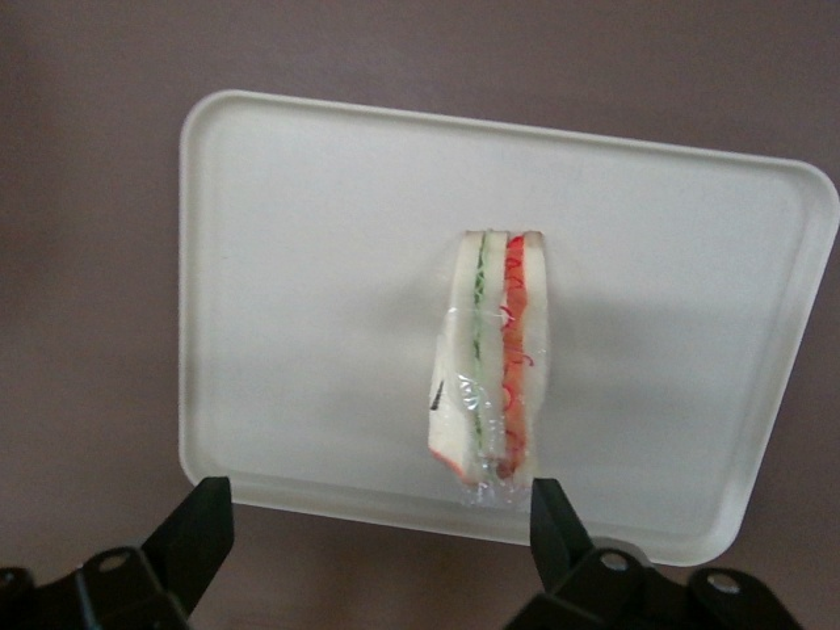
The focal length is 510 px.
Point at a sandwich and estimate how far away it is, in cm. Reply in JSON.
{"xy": [488, 356], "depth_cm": 25.9}
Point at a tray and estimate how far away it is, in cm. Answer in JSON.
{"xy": [301, 263], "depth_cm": 31.2}
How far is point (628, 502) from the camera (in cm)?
33.8
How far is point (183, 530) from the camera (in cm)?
11.8
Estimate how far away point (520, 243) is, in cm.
28.2
